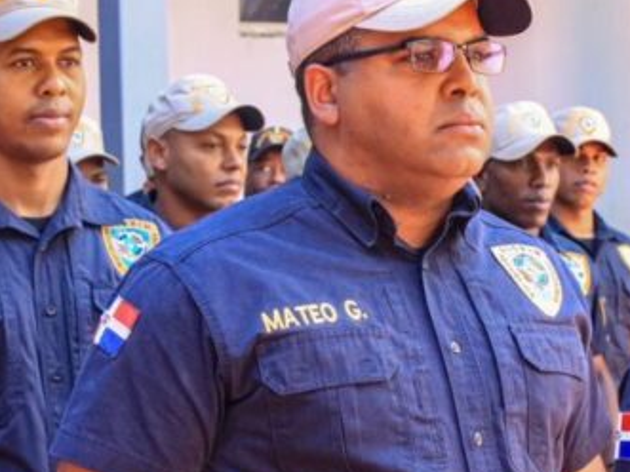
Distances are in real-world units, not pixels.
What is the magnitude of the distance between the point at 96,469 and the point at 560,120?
5.11m

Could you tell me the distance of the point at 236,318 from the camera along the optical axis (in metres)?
2.44

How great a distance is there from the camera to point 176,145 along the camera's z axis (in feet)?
20.1

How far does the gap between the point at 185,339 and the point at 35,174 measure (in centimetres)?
133

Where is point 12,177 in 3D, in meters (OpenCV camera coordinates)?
(-0.60, -0.11, 3.67)

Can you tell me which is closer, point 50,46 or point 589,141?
point 50,46

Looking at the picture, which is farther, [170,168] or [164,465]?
[170,168]

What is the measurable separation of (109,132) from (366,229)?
5.63 metres

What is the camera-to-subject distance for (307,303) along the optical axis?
8.13 ft

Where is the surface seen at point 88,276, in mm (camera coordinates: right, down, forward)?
(-444, 81, 3623)

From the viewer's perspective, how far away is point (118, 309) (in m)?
2.51

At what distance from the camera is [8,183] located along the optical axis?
3668 mm

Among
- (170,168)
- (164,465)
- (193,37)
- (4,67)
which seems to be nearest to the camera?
(164,465)

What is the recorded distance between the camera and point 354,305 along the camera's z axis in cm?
251

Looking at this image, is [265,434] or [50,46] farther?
[50,46]

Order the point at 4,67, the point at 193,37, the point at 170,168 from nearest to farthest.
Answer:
the point at 4,67 < the point at 170,168 < the point at 193,37

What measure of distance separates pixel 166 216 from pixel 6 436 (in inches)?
103

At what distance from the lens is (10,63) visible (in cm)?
368

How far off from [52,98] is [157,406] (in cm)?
138

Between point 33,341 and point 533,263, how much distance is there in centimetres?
114

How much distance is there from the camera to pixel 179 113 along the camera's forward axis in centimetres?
617

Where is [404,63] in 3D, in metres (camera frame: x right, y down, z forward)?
(0.12, -0.24, 2.55)

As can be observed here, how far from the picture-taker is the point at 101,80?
26.7 feet
